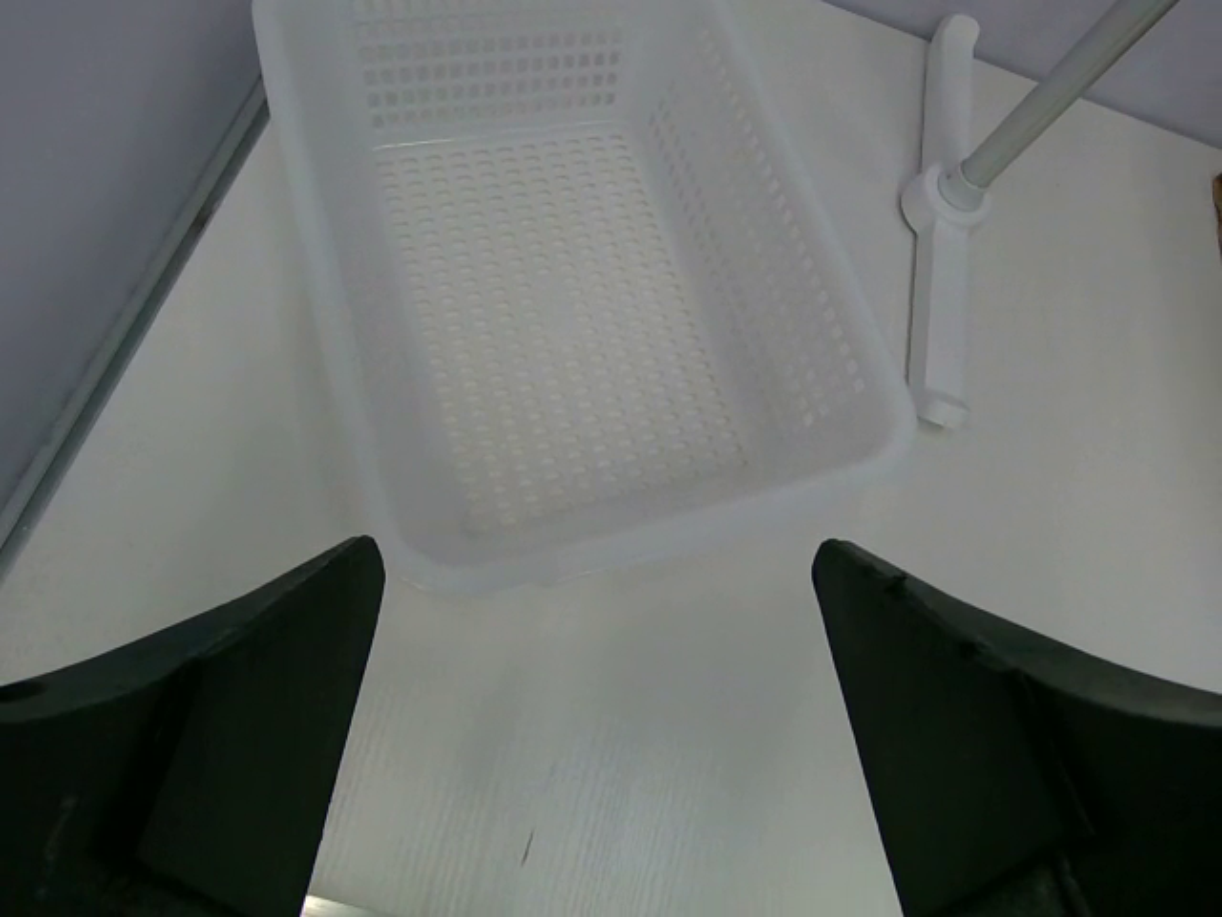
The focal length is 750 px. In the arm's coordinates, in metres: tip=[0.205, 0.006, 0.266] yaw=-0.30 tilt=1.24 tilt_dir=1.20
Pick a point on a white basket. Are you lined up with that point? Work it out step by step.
White basket: at (604, 344)
Where the gripper would land, going straight down: (518, 676)
Gap right in the image ~ 0.042 m
Gap up in the image ~ 0.196 m
Image right, in the arm's axes = (cos(yaw), sin(yaw)) = (cos(-0.30), sin(-0.30)) = (0.955, -0.296)
Image up, in the arm's axes = (-sin(yaw), cos(yaw)) = (0.296, 0.955)
Move = gap right * image right + gap up * image up = 0.042 * (0.955, -0.296) + 0.196 * (0.296, 0.955) = (0.098, 0.175) m
Goal = tip + move = (0.205, 0.006) + (0.098, 0.175) = (0.303, 0.181) m
Length of the move = sqrt(0.098**2 + 0.175**2) = 0.201 m
Lined up (within 0.02 m)? 0.201 >= 0.02, so no
